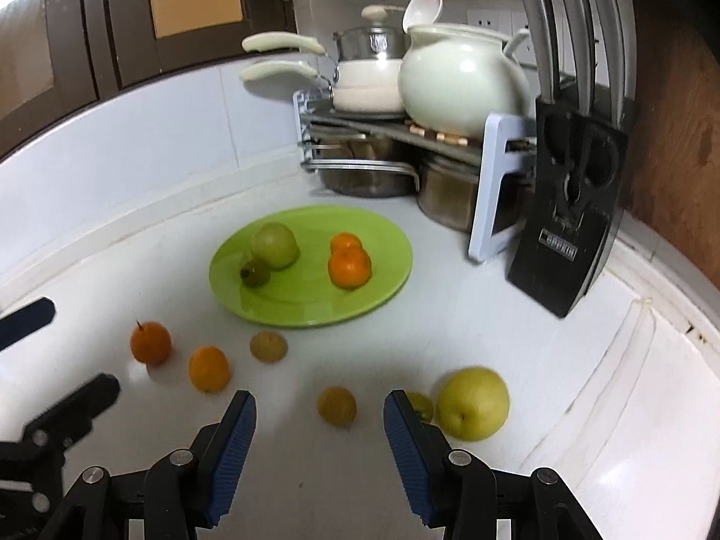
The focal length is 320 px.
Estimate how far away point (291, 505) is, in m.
0.171
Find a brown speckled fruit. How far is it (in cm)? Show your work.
Position in the image: (268, 347)
Opposite edges: (249, 347), (287, 347)
Size in the image = 287 − 249 = 38 px
Actual size ≈ 3.1 cm
Depth = focal length × actual size / size in the image = 320 × 3.1 / 38 = 26.1 cm
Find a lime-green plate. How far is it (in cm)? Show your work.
Position in the image: (299, 296)
Opposite edges: (210, 283), (411, 249)
Size in the image = √((411 − 210)² + (283 − 249)²) = 204 px
Actual size ≈ 21.4 cm
Depth = focal length × actual size / size in the image = 320 × 21.4 / 204 = 33.6 cm
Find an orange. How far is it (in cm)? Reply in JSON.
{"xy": [208, 370], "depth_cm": 22.5}
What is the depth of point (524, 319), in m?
0.259
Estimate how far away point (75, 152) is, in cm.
35.1
